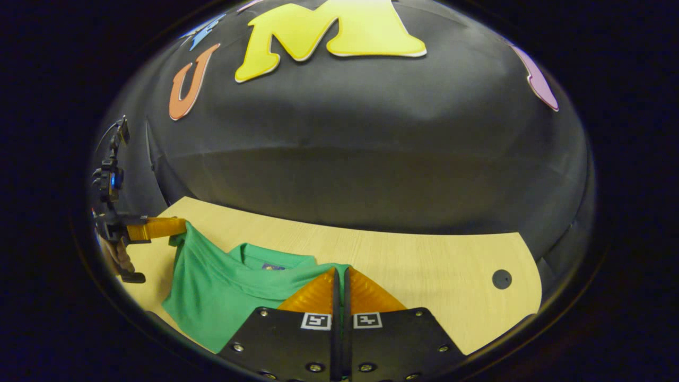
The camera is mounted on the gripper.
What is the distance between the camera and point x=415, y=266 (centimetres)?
~24.2 cm.
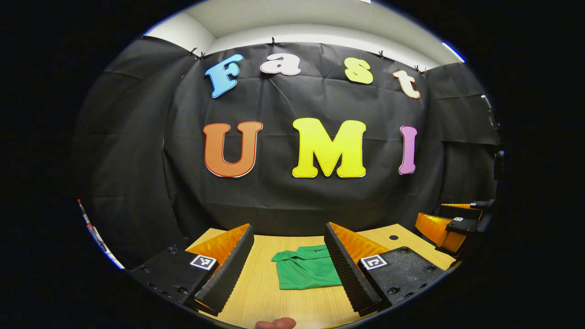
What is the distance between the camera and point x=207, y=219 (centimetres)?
~61.2 cm.
